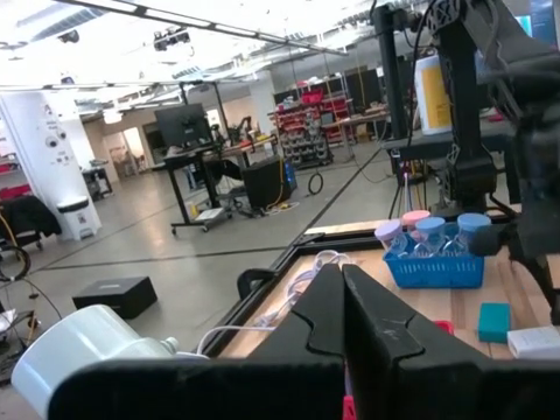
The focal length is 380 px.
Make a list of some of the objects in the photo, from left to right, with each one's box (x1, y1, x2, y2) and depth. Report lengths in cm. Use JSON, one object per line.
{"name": "white lamp", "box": [12, 304, 178, 419], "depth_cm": 31.0}
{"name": "white trash bin", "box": [57, 196, 98, 240], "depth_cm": 485.7}
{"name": "white lamp", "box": [103, 111, 123, 125], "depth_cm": 537.6}
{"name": "black computer monitor", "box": [155, 104, 212, 149], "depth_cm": 398.7}
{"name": "standing desk", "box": [164, 146, 219, 236], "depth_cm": 408.4}
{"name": "red plastic object", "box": [301, 91, 323, 104], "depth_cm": 519.8}
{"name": "clear bottle with lid", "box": [374, 219, 408, 257], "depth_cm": 58.7}
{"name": "blue plastic basket", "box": [383, 224, 484, 288], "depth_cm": 55.2}
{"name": "clear bottle with lid", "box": [401, 210, 430, 243], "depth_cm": 60.2}
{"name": "teal box", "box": [478, 302, 511, 344], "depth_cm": 44.9}

